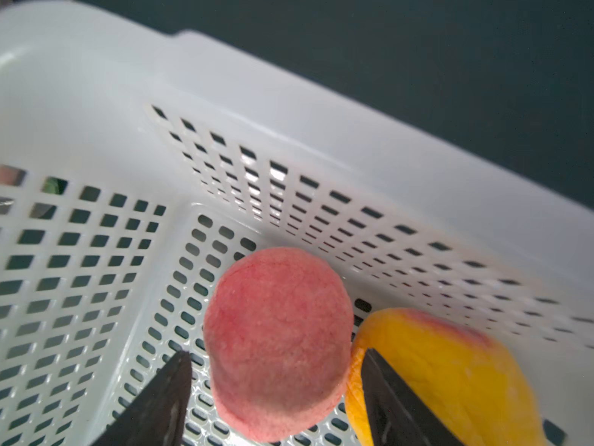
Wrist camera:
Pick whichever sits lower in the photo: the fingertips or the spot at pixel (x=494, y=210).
the fingertips
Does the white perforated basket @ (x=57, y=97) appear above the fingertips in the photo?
yes
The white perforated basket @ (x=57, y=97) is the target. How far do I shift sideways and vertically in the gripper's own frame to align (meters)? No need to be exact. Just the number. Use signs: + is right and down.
(-0.07, -0.08)
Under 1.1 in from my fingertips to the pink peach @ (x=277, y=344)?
yes
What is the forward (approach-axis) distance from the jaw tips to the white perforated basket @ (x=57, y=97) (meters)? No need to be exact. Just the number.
0.03
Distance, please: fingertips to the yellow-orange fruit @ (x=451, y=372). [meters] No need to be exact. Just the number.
0.06
